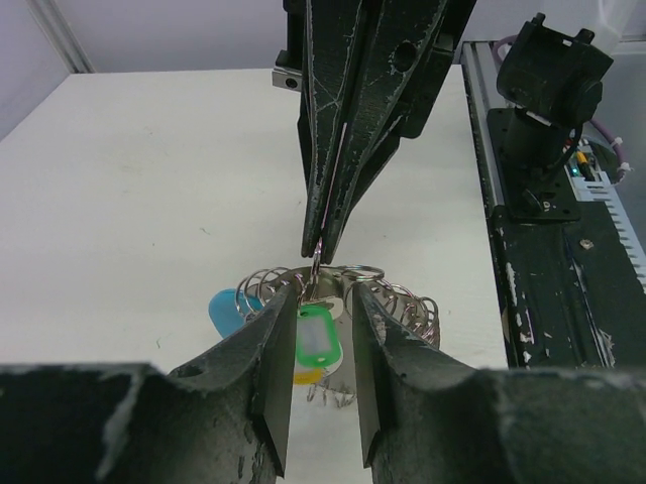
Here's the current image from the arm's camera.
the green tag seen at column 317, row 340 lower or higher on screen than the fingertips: lower
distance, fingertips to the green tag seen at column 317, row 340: 3.4 cm
